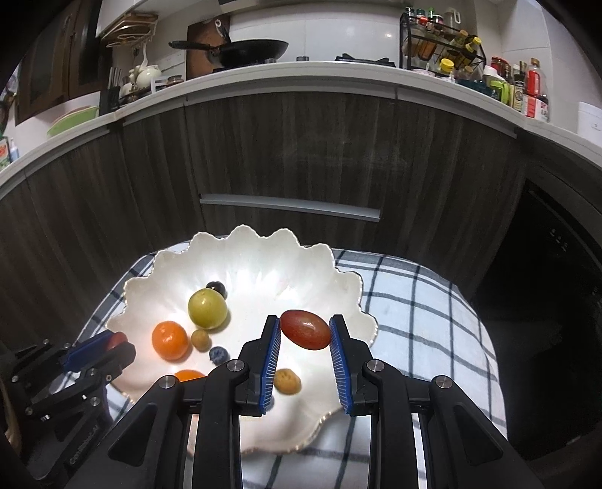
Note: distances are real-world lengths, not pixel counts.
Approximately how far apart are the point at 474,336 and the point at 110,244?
1.120 m

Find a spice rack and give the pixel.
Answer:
[440, 41]

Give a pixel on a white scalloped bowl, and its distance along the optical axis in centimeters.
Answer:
(261, 260), 31.7 centimeters

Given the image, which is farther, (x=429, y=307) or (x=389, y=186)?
(x=389, y=186)

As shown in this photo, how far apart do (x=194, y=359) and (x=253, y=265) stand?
0.492 feet

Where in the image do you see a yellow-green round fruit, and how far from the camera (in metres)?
[208,309], 0.237 metres

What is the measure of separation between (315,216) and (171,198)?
0.549 metres

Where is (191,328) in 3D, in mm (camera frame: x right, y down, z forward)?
(-139, 86, 255)

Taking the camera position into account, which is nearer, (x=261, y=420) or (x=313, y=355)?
(x=261, y=420)

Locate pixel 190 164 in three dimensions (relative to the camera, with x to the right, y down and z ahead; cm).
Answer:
(-36.6, -30.8, 64.1)

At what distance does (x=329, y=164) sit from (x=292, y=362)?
1.613 feet

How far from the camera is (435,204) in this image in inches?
21.55

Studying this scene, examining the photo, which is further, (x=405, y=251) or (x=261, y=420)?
(x=405, y=251)

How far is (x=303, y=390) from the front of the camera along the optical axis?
0.653 feet

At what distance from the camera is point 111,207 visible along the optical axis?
2.187ft

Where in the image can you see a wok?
(248, 51)

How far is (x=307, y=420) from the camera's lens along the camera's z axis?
152mm

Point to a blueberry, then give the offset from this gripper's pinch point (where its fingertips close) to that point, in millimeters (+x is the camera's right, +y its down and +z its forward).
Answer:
(219, 354), offset (-89, 63, 88)

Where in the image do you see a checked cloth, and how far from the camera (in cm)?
(414, 301), 29.4 cm

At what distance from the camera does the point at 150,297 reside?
0.246 meters

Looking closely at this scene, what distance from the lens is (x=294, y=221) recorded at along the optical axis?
0.690 metres

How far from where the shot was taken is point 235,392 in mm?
65

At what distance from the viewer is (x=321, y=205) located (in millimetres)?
643
